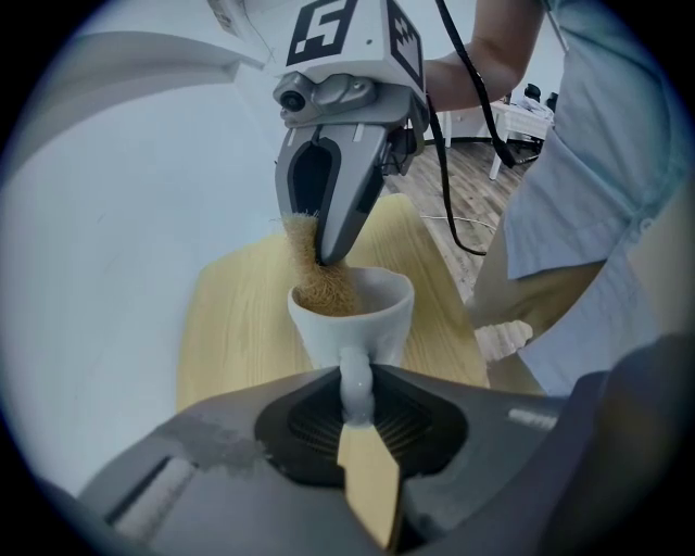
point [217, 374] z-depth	22.5 centimetres.
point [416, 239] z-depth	24.2 centimetres.
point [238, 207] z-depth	65.0 centimetres.
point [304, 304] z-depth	13.4 centimetres.
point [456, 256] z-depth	86.7 centimetres.
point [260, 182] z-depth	87.1 centimetres.
